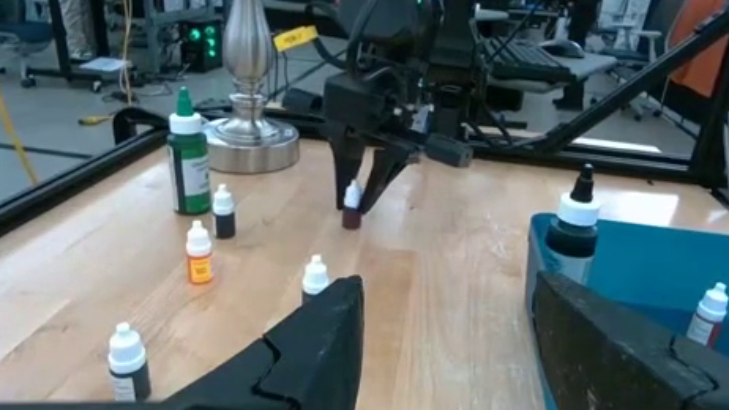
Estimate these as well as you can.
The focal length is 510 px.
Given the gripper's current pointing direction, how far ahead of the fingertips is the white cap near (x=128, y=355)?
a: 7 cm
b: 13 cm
b

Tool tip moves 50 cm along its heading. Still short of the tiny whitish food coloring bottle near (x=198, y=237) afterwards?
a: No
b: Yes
a

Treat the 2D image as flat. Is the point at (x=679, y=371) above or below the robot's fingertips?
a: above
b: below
b

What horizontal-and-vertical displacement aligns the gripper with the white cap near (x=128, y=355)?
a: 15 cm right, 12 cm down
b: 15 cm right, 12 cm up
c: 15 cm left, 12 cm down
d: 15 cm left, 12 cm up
c

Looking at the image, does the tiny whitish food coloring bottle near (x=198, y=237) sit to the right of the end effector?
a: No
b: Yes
a

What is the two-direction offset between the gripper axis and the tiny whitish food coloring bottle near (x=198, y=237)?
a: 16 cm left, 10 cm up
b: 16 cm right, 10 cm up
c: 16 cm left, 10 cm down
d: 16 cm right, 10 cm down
c

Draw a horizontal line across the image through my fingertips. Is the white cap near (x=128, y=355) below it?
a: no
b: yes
b

